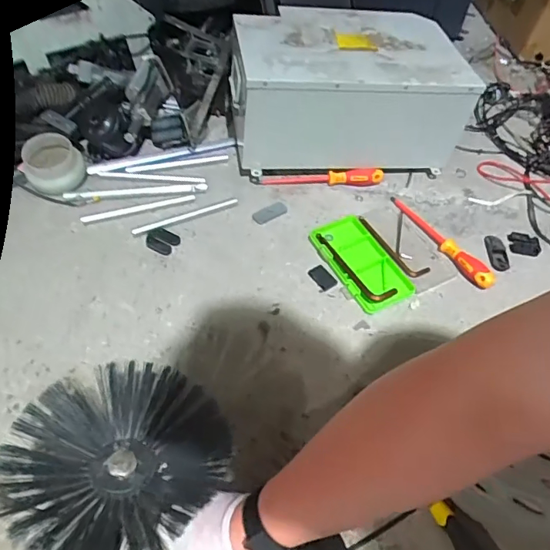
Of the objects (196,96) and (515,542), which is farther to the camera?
(196,96)

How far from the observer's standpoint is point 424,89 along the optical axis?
847 millimetres

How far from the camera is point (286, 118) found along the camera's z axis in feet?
2.94

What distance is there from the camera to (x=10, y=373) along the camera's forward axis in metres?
0.64

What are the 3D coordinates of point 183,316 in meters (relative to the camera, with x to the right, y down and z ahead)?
(-0.140, 0.063, 0.737)

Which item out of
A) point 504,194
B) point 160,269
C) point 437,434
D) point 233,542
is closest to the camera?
point 437,434

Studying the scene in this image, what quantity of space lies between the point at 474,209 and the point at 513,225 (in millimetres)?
79

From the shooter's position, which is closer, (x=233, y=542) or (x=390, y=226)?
(x=233, y=542)

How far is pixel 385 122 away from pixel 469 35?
0.68 meters

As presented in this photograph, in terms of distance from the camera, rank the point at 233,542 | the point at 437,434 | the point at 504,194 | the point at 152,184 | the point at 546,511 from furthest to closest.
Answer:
the point at 504,194
the point at 152,184
the point at 546,511
the point at 233,542
the point at 437,434

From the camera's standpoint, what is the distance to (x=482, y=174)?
1.03m

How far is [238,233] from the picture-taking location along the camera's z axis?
33.56 inches

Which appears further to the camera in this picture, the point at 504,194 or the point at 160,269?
the point at 504,194

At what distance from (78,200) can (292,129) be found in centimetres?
41.8

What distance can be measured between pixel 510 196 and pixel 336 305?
48.2cm

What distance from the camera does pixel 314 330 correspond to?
29.55 inches

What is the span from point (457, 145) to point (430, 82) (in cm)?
27.4

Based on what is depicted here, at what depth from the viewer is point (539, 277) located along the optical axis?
2.777ft

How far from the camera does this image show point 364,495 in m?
0.36

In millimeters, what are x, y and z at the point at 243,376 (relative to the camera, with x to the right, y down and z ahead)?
(-45, 141, 673)

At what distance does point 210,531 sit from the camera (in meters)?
0.42

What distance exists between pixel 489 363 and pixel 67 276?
646 millimetres

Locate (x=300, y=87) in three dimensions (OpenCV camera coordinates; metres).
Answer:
(0.042, -0.307, 0.790)
